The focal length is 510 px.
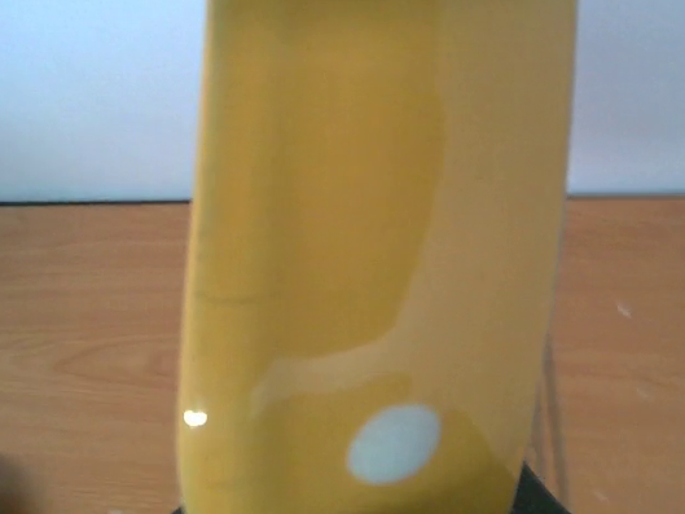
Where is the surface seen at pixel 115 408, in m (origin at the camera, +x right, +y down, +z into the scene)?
(-0.228, 0.153, 0.523)

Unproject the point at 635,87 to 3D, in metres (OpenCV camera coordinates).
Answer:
(0.250, -0.145, 0.414)

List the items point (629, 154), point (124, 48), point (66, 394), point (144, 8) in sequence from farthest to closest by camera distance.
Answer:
point (66, 394), point (629, 154), point (124, 48), point (144, 8)

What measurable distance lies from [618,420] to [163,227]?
0.527 m

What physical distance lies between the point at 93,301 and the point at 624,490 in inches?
22.28

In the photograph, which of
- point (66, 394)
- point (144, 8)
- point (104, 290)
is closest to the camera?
point (144, 8)

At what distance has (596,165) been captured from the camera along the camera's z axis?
1.656 ft

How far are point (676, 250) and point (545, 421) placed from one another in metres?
0.226

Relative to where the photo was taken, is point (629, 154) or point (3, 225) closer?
point (629, 154)

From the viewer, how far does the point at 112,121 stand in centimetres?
53.0

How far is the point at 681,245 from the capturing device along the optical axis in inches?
19.53

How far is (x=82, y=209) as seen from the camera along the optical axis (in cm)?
66.0

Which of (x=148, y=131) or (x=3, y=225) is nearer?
(x=148, y=131)

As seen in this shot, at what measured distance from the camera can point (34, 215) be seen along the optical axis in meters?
0.669

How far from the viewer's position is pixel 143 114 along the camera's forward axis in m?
0.516

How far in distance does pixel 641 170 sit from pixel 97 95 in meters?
0.551

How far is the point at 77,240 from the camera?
63.7cm

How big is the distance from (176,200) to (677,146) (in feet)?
1.852

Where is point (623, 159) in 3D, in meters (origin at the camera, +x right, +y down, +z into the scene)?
(0.285, -0.098, 0.494)

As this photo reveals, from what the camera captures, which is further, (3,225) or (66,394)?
(3,225)

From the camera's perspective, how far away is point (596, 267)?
19.75 inches

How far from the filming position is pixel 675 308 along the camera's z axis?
46.8 centimetres

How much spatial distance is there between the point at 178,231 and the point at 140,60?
219mm
